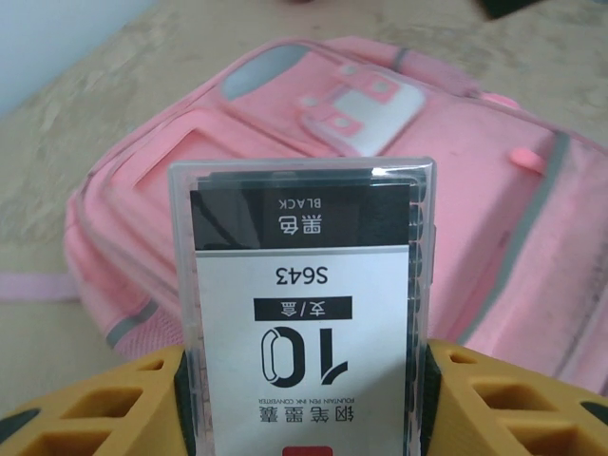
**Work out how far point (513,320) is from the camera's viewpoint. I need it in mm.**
Somewhere near 208 millimeters.

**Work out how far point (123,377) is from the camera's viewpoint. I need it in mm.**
Somewhere near 74 millimeters.

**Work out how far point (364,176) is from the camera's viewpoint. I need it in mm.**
Somewhere near 69 millimeters.

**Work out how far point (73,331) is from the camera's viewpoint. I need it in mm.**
Somewhere near 304 millimeters.

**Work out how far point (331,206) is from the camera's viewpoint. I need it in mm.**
Somewhere near 70 millimeters.

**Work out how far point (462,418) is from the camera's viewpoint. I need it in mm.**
Somewhere near 66 millimeters.

